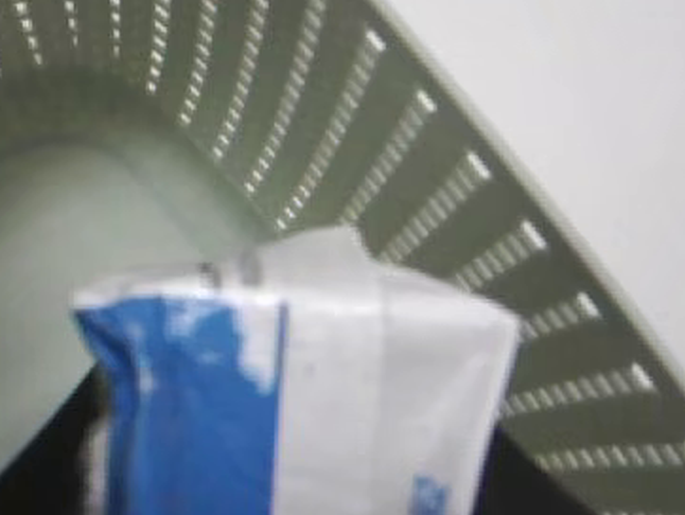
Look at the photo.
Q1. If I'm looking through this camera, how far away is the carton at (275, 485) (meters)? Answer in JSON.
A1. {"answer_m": 0.074}

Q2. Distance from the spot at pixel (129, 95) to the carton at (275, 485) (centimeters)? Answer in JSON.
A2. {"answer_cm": 20.9}

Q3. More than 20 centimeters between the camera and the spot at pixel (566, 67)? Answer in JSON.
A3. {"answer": true}

